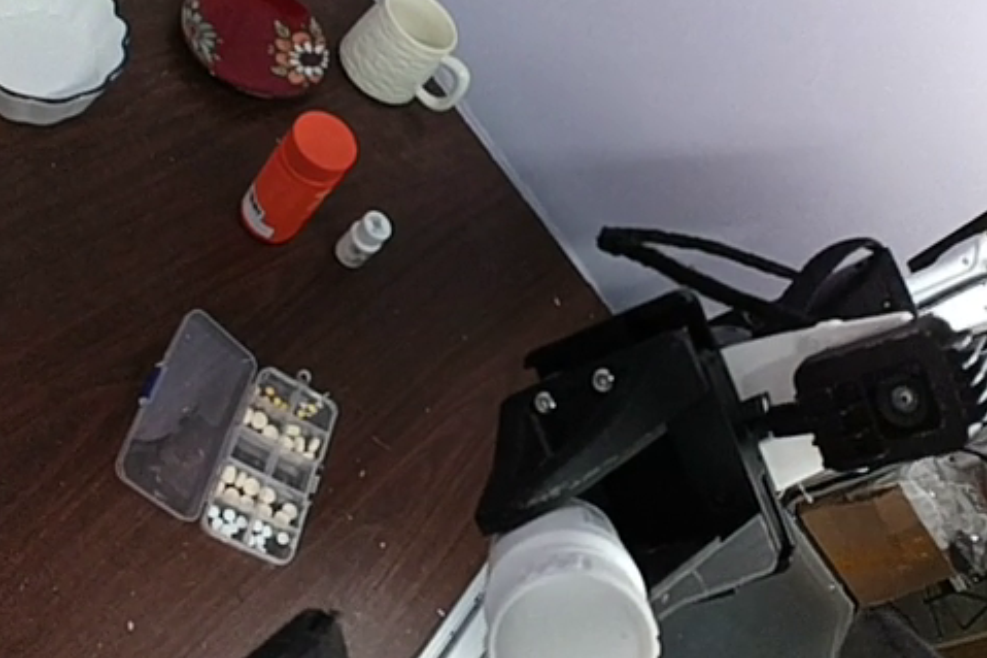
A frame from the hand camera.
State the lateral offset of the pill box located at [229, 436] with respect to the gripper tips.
9.5 in left

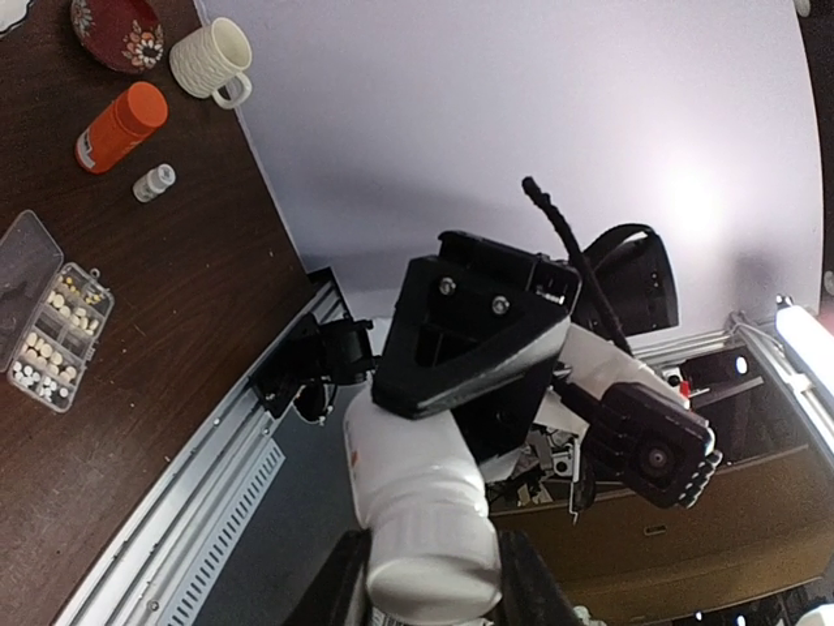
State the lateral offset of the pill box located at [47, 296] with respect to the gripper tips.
13.3 in left

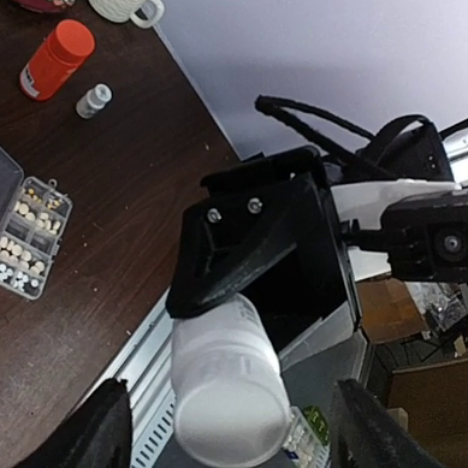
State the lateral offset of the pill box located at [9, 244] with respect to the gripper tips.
9.2 in left

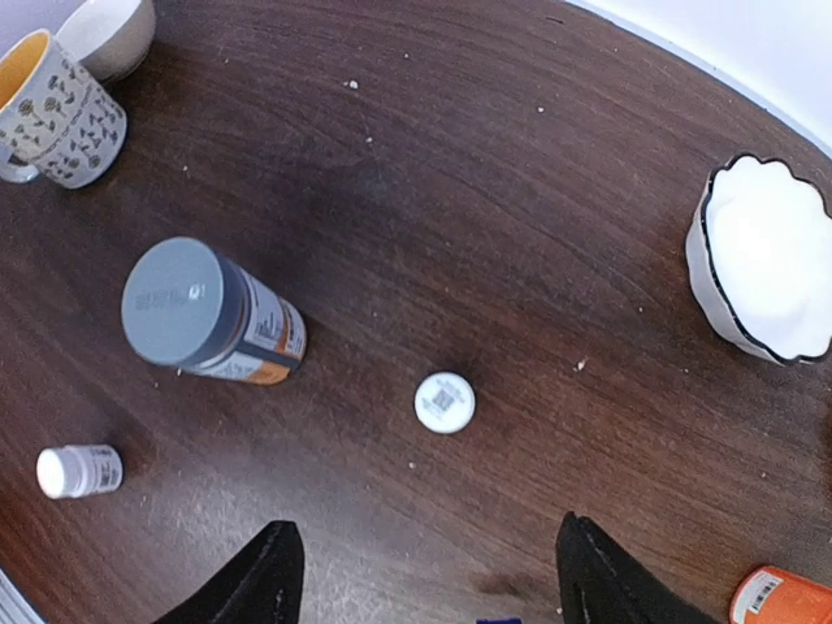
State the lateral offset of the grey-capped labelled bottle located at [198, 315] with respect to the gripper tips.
3.4 in left

